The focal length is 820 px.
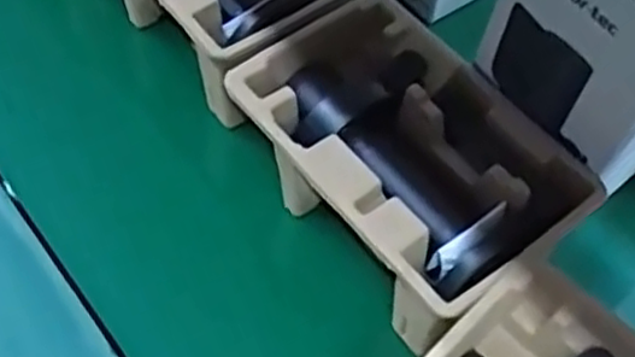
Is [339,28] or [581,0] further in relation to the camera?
[339,28]

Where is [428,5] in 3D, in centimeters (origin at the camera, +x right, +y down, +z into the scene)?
(9.7, -15.2, 71.7)

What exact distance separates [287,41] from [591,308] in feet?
0.876

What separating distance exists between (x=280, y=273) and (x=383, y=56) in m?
0.240

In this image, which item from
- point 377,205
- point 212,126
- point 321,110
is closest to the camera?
point 377,205

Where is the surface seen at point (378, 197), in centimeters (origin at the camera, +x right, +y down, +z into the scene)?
(3.8, 1.1, 51.5)

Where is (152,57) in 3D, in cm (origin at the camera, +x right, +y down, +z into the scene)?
(-15.3, -11.3, 75.5)

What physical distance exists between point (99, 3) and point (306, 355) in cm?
37.6

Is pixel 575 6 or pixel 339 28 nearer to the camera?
pixel 575 6

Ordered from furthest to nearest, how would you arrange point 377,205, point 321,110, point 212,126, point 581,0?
point 212,126, point 321,110, point 377,205, point 581,0

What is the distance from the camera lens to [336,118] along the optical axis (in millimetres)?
573

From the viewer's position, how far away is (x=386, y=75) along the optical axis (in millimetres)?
583

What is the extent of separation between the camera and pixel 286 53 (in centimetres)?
57.5

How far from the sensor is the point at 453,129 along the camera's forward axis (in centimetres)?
57.5

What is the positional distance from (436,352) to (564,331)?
0.249 feet

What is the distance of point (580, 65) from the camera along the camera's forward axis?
1.612 ft

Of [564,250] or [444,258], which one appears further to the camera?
[564,250]

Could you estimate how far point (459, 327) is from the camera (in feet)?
1.517

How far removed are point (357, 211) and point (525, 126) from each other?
12.9 centimetres

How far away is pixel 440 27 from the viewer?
751 millimetres

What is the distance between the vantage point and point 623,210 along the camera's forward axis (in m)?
0.673

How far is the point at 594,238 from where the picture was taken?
2.275 ft

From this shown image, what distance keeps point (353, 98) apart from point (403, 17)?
6.8 centimetres
